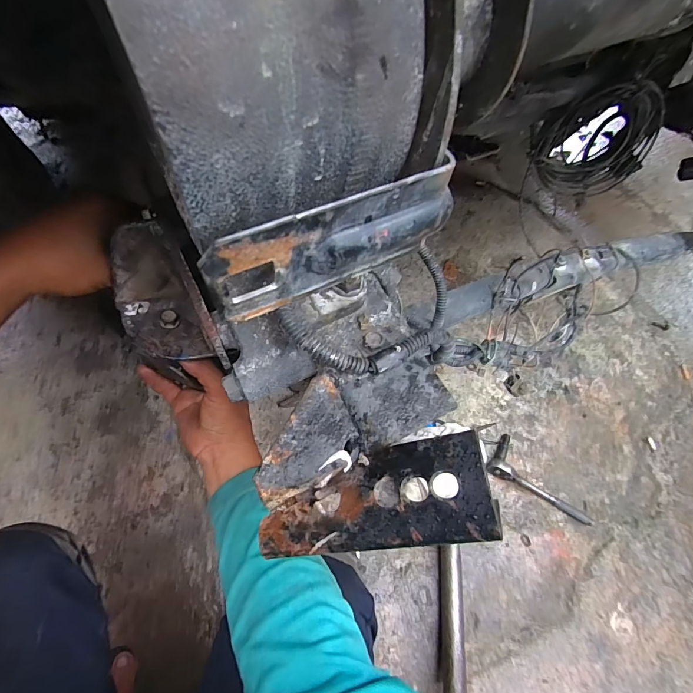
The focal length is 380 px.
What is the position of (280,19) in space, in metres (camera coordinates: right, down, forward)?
(-0.016, -0.078, 0.094)

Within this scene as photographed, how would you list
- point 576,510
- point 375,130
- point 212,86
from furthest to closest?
point 576,510 → point 375,130 → point 212,86

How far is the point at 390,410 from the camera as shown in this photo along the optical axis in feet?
0.75

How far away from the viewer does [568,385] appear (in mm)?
808

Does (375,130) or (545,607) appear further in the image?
(545,607)

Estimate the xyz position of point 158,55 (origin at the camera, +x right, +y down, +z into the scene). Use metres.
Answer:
(-0.042, -0.065, 0.087)

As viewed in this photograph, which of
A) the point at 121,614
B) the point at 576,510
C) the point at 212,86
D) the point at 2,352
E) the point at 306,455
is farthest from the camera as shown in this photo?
the point at 2,352

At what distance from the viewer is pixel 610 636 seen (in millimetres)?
641

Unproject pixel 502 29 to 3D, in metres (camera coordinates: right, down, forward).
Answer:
(0.062, -0.125, 0.153)

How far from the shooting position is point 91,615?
1.255 ft

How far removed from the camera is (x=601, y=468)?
725 millimetres

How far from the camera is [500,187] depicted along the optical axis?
43.70 inches

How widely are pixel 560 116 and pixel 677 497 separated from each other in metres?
0.75

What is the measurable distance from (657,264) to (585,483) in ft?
2.02

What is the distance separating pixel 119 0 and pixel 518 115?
50.1 cm

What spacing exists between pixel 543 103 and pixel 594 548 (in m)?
0.72

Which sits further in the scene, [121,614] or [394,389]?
[121,614]

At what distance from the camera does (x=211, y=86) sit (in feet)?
0.31

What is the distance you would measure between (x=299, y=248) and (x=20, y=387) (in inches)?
35.43

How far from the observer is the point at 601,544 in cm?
69.5

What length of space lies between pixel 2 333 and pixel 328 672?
938mm

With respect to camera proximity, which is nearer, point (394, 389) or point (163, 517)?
point (394, 389)

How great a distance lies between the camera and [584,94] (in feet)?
1.51
